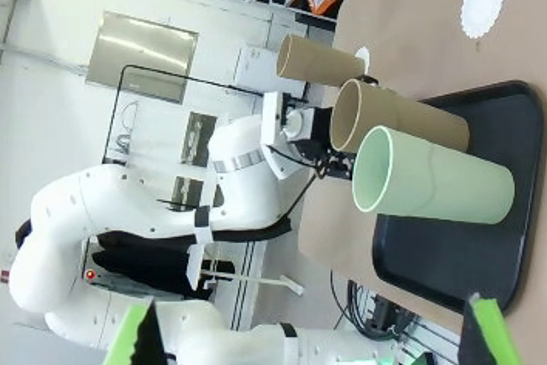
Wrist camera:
Prompt: What vertical direction in the picture is the tray at 444,262 from the mint cup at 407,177, up or down?
Response: Down

Prompt: Does the mint cup measure less than 17 cm in width? (yes/no)
Response: Yes

